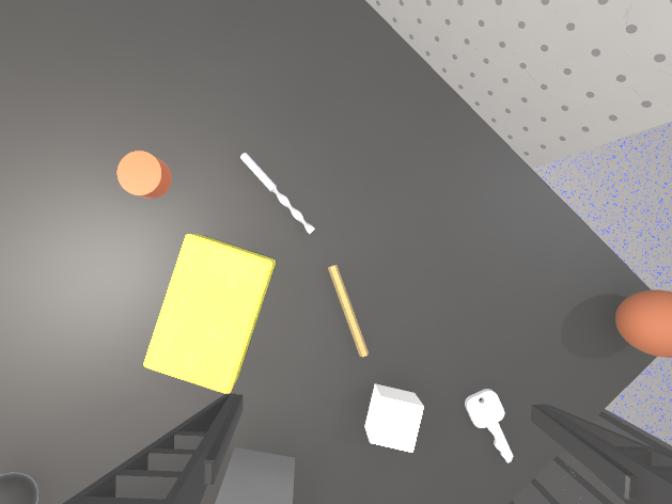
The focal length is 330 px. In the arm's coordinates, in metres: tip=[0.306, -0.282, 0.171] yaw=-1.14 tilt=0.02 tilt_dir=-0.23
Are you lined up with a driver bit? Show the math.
Driver bit: pixel (348, 311)
Spot straight below the gripper: (340, 314)
Error right in the picture ≈ 0.005 m
Error up in the picture ≈ 0.003 m
Picture right, in the arm's axes = (cos(yaw), sin(yaw)) = (cos(-1.14), sin(-1.14)) = (0.418, -0.909)
Picture up, in the arm's axes = (-sin(yaw), cos(yaw)) = (0.909, 0.418)
Move = error right * picture right + error up * picture up = 0.005 * (0.418, -0.909) + 0.003 * (0.909, 0.418) = (0.005, -0.003) m
Target = tip + move = (0.306, -0.282) + (0.005, -0.003) = (0.311, -0.285) m
Distance to move = sqrt(0.005^2 + (-0.003)^2) = 0.006 m
Lined up (within 0.02 m)? 0.006 < 0.02, so yes
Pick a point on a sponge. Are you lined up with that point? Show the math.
Sponge: pixel (209, 313)
Spot straight below the gripper: (340, 314)
Error right in the picture ≈ -0.085 m
Error up in the picture ≈ 0.004 m
Picture right, in the arm's axes = (cos(yaw), sin(yaw)) = (cos(-1.14), sin(-1.14)) = (0.418, -0.909)
Picture up, in the arm's axes = (-sin(yaw), cos(yaw)) = (0.909, 0.418)
Move = error right * picture right + error up * picture up = -0.085 * (0.418, -0.909) + 0.004 * (0.909, 0.418) = (-0.032, 0.079) m
Target = tip + move = (0.306, -0.282) + (-0.032, 0.079) = (0.274, -0.203) m
Distance to move = sqrt((-0.032)^2 + 0.079^2) = 0.085 m
Lined up (within 0.02 m)? 0.085 >= 0.02, so no
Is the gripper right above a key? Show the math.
Key: pixel (489, 418)
Spot straight below the gripper: (340, 314)
Error right in the picture ≈ 0.107 m
Error up in the picture ≈ -0.070 m
Picture right, in the arm's axes = (cos(yaw), sin(yaw)) = (cos(-1.14), sin(-1.14)) = (0.418, -0.909)
Picture up, in the arm's axes = (-sin(yaw), cos(yaw)) = (0.909, 0.418)
Move = error right * picture right + error up * picture up = 0.107 * (0.418, -0.909) + (-0.070) * (0.909, 0.418) = (-0.019, -0.127) m
Target = tip + move = (0.306, -0.282) + (-0.019, -0.127) = (0.287, -0.409) m
Distance to move = sqrt((-0.019)^2 + (-0.127)^2) = 0.128 m
Lined up (within 0.02 m)? 0.128 >= 0.02, so no
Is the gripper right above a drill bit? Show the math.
Drill bit: pixel (274, 189)
Spot straight below the gripper: (340, 314)
Error right in the picture ≈ -0.050 m
Error up in the picture ≈ 0.086 m
Picture right, in the arm's axes = (cos(yaw), sin(yaw)) = (cos(-1.14), sin(-1.14)) = (0.418, -0.909)
Picture up, in the arm's axes = (-sin(yaw), cos(yaw)) = (0.909, 0.418)
Move = error right * picture right + error up * picture up = -0.050 * (0.418, -0.909) + 0.086 * (0.909, 0.418) = (0.057, 0.081) m
Target = tip + move = (0.306, -0.282) + (0.057, 0.081) = (0.363, -0.201) m
Distance to move = sqrt(0.057^2 + 0.081^2) = 0.099 m
Lined up (within 0.02 m)? 0.099 >= 0.02, so no
